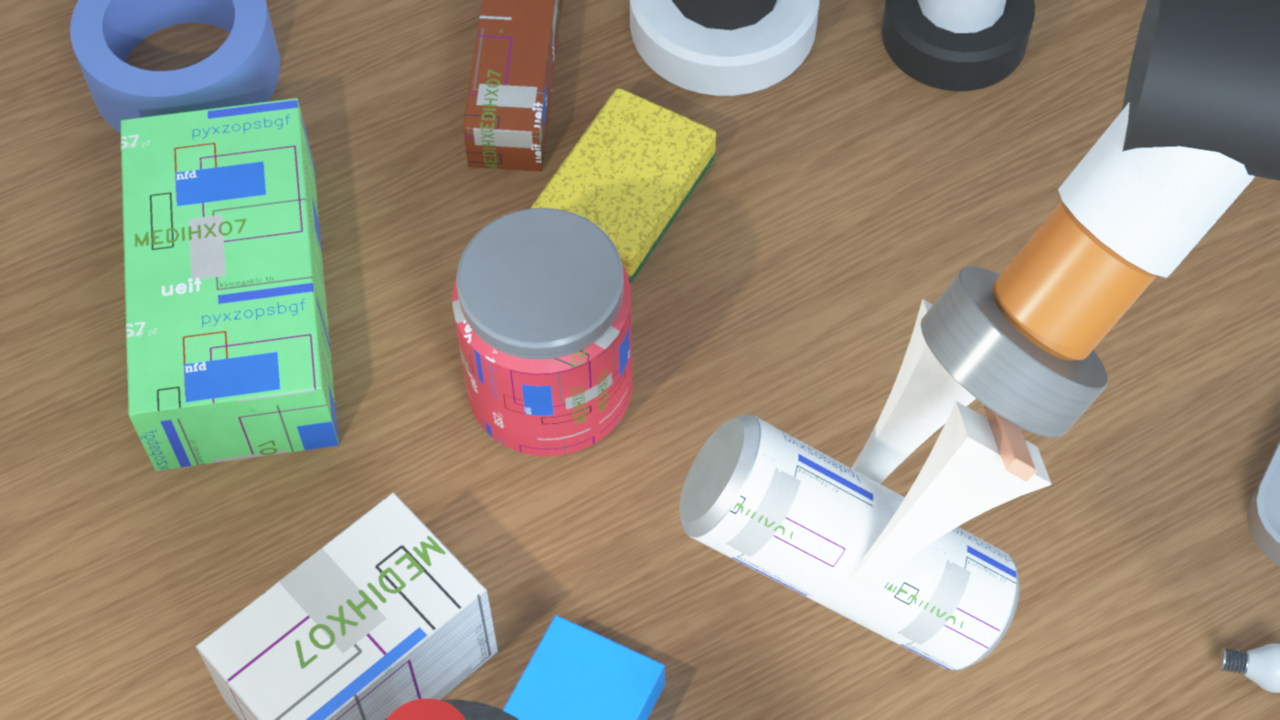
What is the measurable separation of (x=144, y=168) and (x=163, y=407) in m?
0.149

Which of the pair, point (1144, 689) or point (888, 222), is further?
point (888, 222)

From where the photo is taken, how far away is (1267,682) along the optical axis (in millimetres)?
956

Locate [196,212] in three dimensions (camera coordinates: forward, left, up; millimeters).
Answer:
(1042, 235, 78)

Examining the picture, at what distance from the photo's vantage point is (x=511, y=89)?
111.4 cm

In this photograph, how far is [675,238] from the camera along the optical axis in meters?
1.108

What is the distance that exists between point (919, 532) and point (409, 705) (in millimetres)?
210

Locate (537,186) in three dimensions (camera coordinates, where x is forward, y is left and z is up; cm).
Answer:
(112.6, 5.9, 9.9)

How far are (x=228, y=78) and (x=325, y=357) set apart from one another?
189 mm

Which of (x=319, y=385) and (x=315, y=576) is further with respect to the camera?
(x=319, y=385)

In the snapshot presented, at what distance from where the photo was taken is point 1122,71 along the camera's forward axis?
1.166 m

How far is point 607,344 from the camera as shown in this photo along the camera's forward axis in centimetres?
96.3

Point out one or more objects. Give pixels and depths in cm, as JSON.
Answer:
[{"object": "bulb", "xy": [1254, 665], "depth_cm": 95.8}]

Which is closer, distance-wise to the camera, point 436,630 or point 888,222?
point 436,630

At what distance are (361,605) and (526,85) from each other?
1.128 ft

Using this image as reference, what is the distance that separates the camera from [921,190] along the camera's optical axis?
112.4cm

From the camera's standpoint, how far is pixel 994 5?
1.122 metres

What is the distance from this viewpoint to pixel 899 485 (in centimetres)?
102.9
